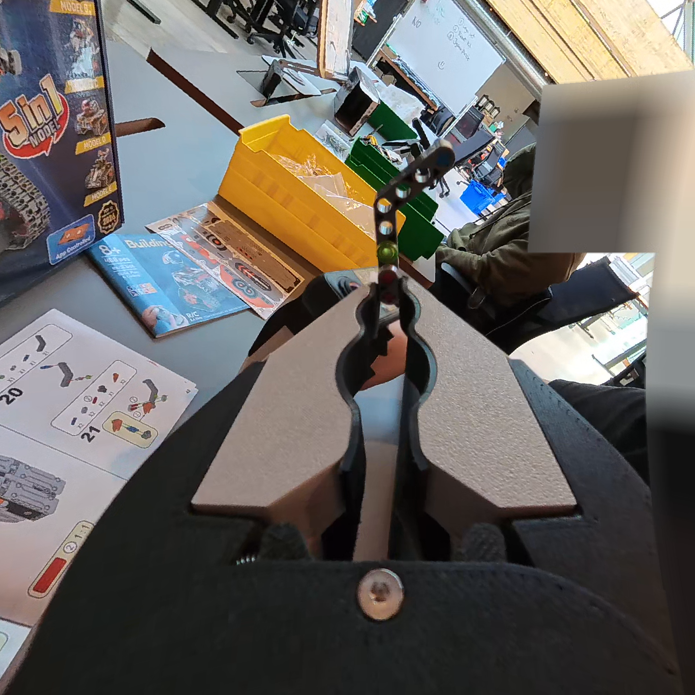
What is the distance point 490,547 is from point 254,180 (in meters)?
0.584

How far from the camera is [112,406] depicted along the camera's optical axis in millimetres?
325

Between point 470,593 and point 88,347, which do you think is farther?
point 88,347

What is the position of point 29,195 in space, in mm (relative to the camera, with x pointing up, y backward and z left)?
(107, -290, 214)

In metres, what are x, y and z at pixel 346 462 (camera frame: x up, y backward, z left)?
(-0.020, -0.073, -0.001)

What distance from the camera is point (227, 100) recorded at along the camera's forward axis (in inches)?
32.80

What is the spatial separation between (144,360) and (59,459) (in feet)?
0.330

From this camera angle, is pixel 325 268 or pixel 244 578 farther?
pixel 325 268

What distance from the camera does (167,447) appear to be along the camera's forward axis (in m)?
0.081

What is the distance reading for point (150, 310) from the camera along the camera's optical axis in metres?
0.389

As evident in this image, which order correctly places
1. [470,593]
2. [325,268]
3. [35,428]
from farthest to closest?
1. [325,268]
2. [35,428]
3. [470,593]

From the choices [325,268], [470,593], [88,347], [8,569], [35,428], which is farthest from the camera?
[325,268]

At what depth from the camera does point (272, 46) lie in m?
4.170

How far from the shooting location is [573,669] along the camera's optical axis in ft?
0.143

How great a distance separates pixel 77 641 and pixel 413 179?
0.121 m

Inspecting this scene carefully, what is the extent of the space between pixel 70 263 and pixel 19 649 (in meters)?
0.286

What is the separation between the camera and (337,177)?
26.78 inches

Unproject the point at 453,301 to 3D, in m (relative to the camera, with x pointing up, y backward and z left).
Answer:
(0.150, -1.186, -0.341)

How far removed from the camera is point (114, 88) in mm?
589

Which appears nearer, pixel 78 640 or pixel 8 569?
pixel 78 640

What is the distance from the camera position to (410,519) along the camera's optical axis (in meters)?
0.407

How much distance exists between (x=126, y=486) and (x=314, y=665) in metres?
0.045

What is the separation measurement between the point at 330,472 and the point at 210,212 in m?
0.545
